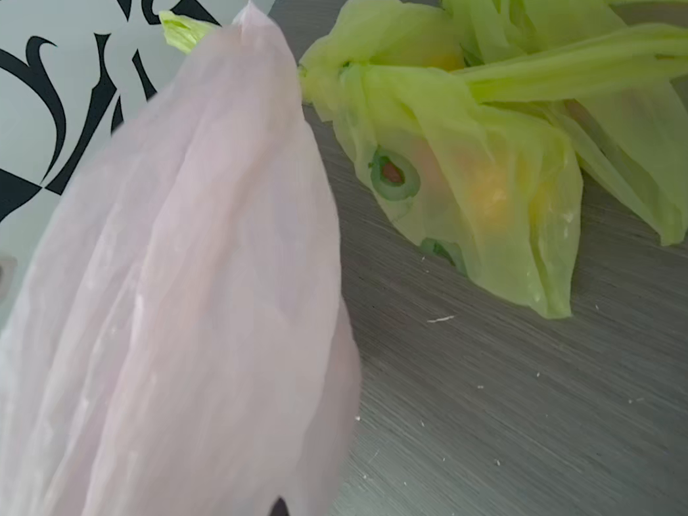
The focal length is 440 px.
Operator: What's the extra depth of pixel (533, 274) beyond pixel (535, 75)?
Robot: 5.8cm
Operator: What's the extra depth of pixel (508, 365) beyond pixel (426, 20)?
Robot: 5.3cm
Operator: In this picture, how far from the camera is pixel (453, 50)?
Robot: 33.6cm
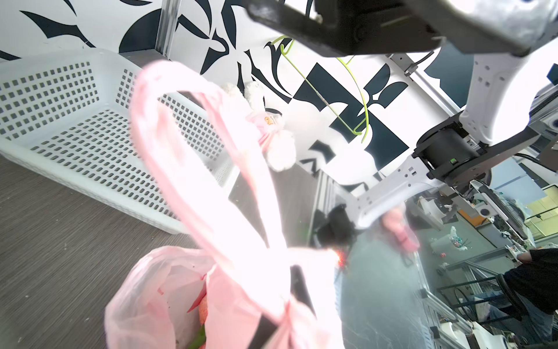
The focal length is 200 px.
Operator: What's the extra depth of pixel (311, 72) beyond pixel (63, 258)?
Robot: 36.9cm
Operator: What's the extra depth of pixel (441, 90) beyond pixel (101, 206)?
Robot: 23.9cm
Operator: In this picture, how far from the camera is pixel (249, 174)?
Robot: 7.3cm
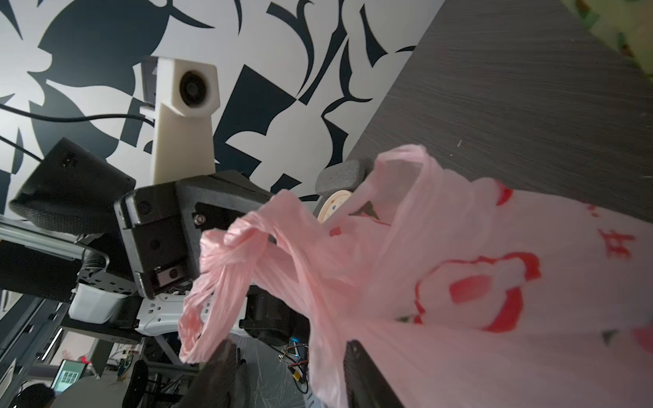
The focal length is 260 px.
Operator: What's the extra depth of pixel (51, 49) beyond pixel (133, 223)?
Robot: 26.2cm
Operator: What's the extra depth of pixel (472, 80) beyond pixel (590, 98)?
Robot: 12.0cm
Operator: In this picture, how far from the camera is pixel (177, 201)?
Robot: 16.1cm
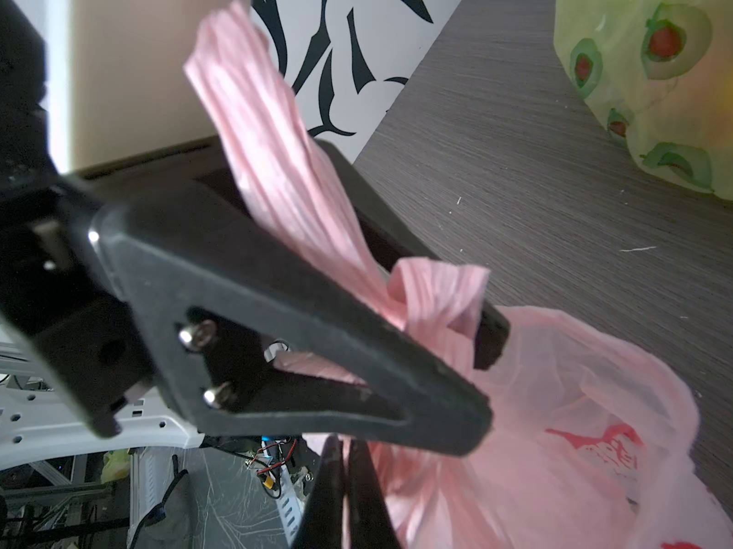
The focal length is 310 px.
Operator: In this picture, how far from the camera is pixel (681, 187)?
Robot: 27.4cm
